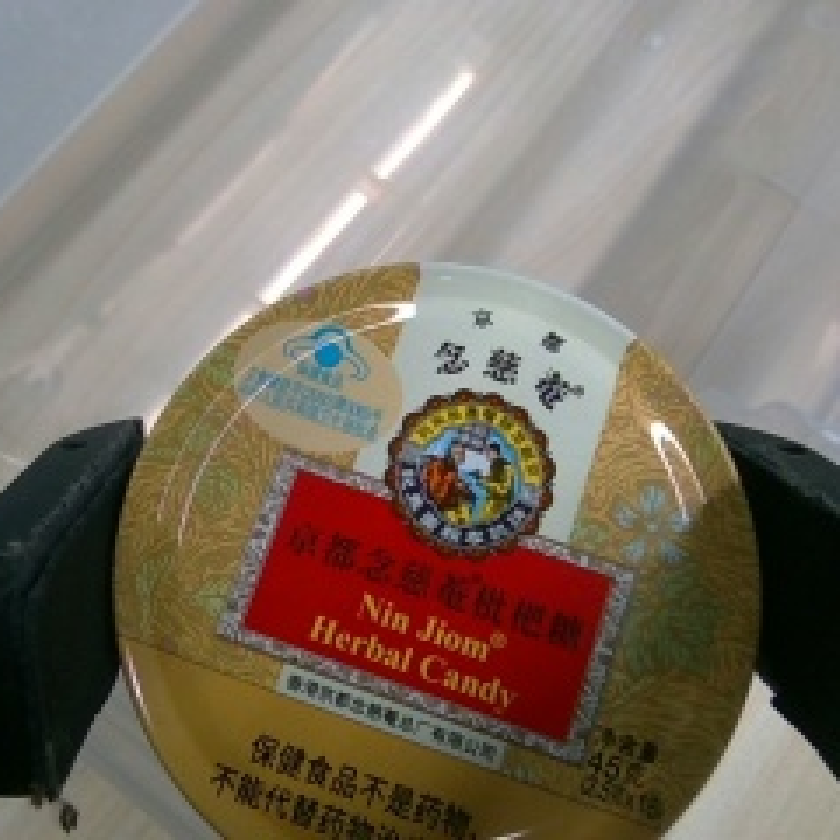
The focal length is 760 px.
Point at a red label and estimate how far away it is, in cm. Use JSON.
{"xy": [474, 631], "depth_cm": 7.7}
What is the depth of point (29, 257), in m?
0.223
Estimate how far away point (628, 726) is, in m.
0.077
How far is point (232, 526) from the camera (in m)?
0.078
